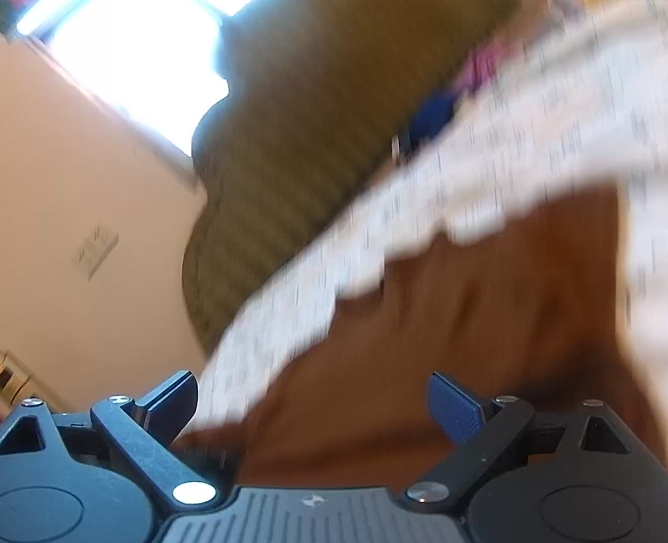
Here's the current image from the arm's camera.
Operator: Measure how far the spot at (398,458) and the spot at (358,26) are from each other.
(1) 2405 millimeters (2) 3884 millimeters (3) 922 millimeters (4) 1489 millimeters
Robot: 4
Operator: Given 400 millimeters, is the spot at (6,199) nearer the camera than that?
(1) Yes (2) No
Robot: 2
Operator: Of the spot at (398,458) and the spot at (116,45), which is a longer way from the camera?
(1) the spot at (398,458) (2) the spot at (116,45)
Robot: 2
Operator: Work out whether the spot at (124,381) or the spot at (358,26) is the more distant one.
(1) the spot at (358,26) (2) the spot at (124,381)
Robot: 1
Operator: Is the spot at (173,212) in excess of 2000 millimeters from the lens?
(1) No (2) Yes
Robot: 1
